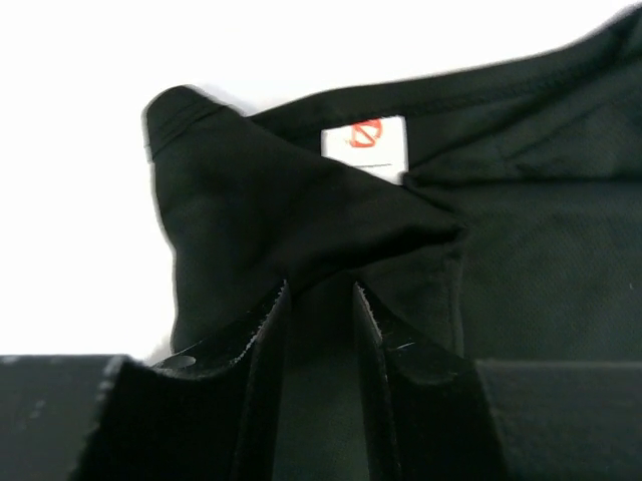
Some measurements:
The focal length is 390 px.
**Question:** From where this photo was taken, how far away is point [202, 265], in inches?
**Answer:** Approx. 5.6in

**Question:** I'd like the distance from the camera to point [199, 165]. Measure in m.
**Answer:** Approx. 0.141m

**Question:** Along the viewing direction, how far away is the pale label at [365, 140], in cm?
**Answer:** Approx. 14.6cm

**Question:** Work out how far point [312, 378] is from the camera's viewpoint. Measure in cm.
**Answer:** Approx. 14.9cm

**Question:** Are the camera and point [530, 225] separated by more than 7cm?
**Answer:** Yes

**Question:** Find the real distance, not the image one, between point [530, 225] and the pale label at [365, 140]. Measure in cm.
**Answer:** Approx. 6.7cm

